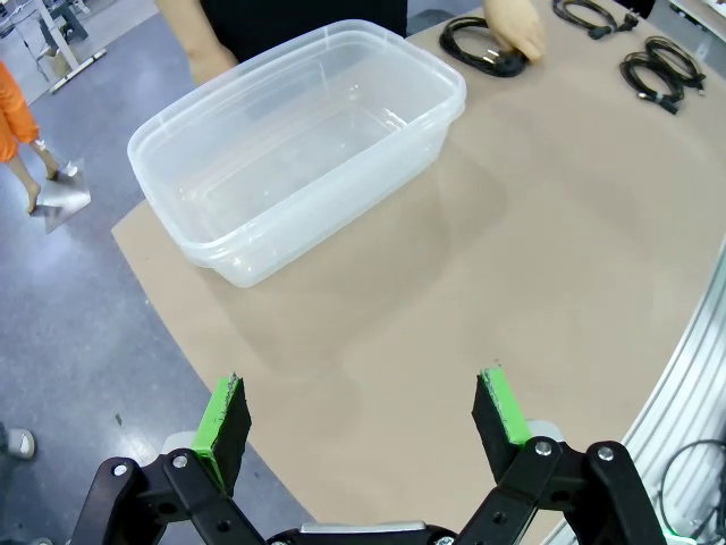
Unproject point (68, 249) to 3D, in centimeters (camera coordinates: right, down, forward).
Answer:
(-134.0, -14.2, 154.4)

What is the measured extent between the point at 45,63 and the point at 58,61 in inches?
15.47

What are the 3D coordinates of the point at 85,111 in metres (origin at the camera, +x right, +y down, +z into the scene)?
(-1.681, -1.025, 1.955)

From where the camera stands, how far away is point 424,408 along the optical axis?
36.7 centimetres

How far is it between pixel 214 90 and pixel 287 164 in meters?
0.128

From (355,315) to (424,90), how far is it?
0.876 ft

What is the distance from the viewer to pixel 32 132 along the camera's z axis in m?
1.387

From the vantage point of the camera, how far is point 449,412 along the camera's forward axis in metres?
0.364

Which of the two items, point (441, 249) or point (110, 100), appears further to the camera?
point (110, 100)

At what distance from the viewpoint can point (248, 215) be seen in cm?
45.5

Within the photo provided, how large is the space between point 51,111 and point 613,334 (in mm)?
3090

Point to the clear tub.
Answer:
[328, 204]

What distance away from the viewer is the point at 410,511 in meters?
0.326

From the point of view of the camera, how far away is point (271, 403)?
372 mm

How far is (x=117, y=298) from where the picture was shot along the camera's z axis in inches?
56.47

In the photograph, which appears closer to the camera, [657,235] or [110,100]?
[657,235]

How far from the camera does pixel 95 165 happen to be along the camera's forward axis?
5.733 ft

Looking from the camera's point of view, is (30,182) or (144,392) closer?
(144,392)
